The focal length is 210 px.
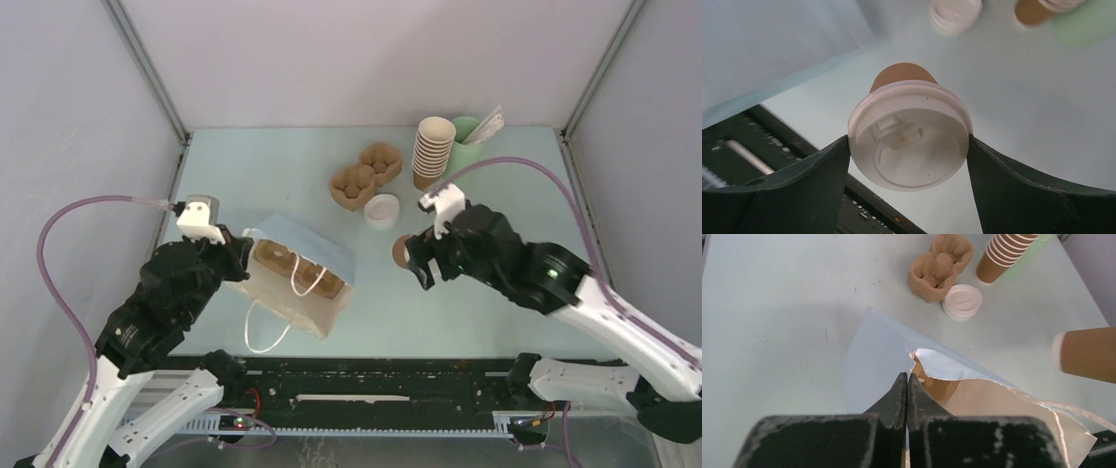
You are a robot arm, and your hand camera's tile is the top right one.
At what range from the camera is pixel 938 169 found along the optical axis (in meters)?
0.141

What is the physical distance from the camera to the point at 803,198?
0.080 metres

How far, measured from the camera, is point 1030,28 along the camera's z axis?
43.5 cm

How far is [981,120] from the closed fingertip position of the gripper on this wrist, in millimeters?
303

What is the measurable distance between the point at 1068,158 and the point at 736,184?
0.640 m

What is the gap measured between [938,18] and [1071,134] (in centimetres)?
35.2

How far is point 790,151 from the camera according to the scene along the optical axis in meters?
0.401

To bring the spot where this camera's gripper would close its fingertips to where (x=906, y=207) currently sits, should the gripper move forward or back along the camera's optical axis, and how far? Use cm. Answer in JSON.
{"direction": "forward", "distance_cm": 25.0}

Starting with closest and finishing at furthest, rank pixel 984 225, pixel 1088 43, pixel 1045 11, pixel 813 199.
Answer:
pixel 813 199 < pixel 984 225 < pixel 1045 11 < pixel 1088 43

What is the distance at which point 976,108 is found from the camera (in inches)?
16.47

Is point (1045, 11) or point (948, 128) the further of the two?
point (1045, 11)

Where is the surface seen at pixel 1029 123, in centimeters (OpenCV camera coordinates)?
(23.8, 1.3, 41.9)

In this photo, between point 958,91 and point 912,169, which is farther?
point 958,91

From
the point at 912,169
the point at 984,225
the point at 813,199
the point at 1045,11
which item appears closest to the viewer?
the point at 813,199

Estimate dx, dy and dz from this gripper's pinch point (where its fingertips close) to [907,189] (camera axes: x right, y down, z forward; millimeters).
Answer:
(-1, 34, 1)

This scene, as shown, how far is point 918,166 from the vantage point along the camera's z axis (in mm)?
138

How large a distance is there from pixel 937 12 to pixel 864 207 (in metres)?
0.394

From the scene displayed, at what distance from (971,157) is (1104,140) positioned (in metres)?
0.456

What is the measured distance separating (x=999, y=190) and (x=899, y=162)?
6.3cm

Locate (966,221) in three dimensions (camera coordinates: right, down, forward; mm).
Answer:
(106, 200, 401)

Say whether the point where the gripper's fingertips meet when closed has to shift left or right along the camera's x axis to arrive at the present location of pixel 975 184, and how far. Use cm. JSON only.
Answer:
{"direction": "right", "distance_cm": 4.1}

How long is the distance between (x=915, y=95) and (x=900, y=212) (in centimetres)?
34.2

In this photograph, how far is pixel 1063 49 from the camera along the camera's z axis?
43.5cm

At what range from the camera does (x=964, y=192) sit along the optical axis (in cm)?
40.4

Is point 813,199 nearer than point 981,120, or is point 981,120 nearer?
point 813,199

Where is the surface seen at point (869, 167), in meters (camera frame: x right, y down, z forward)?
(-0.027, 0.033, 0.136)

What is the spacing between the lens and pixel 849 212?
39.2cm
